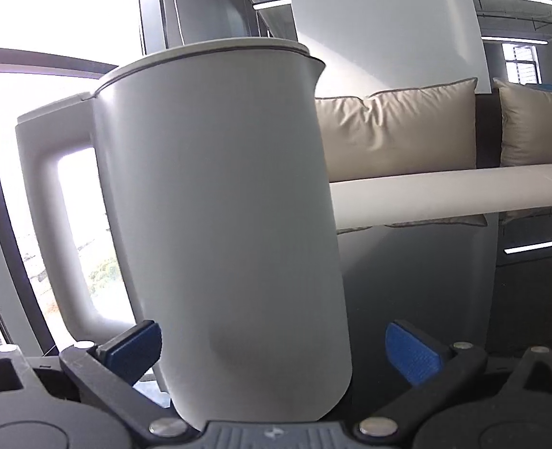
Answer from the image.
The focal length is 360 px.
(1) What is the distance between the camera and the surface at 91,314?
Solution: 20.8 cm
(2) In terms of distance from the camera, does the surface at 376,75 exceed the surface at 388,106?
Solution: yes
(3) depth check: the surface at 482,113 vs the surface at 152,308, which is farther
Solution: the surface at 482,113
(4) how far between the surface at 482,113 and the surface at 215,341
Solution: 159.0 cm
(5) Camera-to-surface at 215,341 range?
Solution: 18.1 cm
